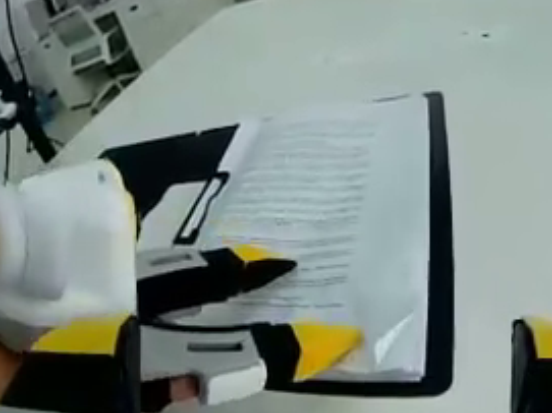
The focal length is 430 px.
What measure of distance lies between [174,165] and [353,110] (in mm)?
220

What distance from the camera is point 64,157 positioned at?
683 millimetres

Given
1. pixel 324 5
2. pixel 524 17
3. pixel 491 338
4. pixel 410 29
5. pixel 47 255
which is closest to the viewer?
pixel 47 255

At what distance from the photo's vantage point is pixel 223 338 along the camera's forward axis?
200mm

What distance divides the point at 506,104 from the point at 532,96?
0.099 feet

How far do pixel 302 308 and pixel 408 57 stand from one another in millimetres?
380

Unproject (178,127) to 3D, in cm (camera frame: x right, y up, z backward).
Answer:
(-13.9, 10.9, -59.1)

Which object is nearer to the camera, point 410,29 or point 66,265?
point 66,265

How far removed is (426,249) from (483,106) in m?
0.189

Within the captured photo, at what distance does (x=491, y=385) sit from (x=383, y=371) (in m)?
0.059

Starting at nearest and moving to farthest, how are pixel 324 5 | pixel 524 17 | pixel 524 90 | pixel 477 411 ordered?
pixel 477 411, pixel 524 90, pixel 524 17, pixel 324 5

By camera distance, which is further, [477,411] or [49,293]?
[477,411]

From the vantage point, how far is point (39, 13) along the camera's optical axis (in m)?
3.213

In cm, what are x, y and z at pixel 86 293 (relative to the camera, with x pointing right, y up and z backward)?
(-7.3, -3.5, -15.2)

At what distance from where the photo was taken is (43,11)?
324.1 centimetres

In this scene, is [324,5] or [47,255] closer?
[47,255]

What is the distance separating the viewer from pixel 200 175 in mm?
463

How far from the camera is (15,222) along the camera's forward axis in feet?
0.452

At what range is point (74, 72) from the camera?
123.72 inches

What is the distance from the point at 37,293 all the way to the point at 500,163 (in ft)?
1.057

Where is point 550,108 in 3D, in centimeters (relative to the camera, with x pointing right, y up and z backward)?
(25.3, 8.3, -33.0)

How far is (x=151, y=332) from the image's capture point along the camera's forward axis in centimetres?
19.5

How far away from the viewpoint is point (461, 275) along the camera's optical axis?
0.253 meters
